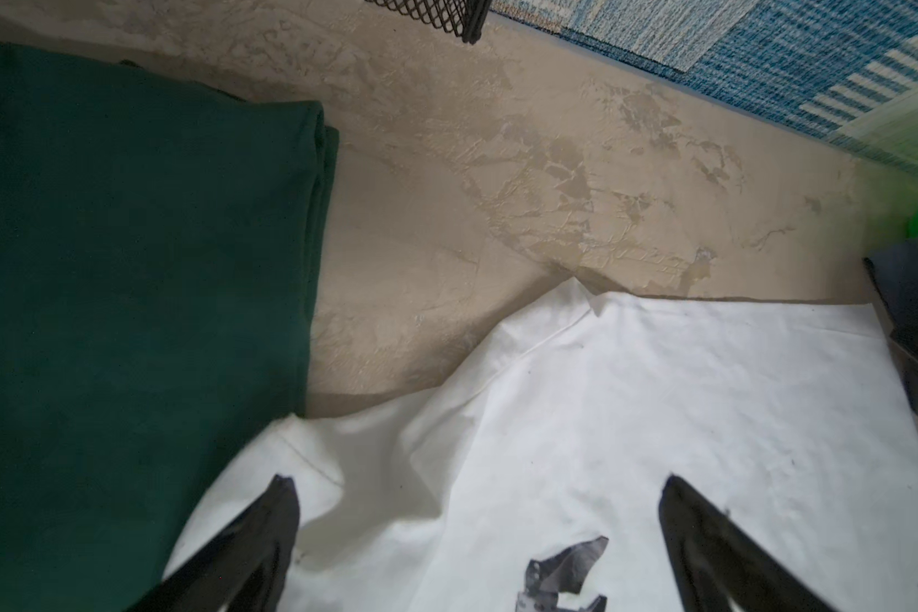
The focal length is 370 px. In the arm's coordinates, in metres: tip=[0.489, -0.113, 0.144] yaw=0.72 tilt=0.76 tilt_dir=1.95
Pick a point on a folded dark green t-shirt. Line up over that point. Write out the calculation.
Folded dark green t-shirt: at (131, 306)
Where the gripper would land: (416, 438)
Gap right in the image ≈ -0.127 m
Gap up in the image ≈ 0.057 m
Image right, in the arm's axes = (cos(yaw), sin(yaw)) = (cos(0.72), sin(0.72)) = (0.752, 0.659)
Image up, in the arm's axes = (-sin(yaw), cos(yaw)) = (-0.659, 0.752)
Move = gap right · image right + gap up · image up = -0.127 · (0.752, 0.659) + 0.057 · (-0.659, 0.752) = (-0.133, -0.041) m
Target = tip + move = (0.489, -0.113) + (-0.133, -0.041) = (0.356, -0.154) m
Length of the move = √((-0.133)² + (-0.041)²) = 0.139 m
Lined up already (within 0.02 m)? 0.139 ≥ 0.02, so no
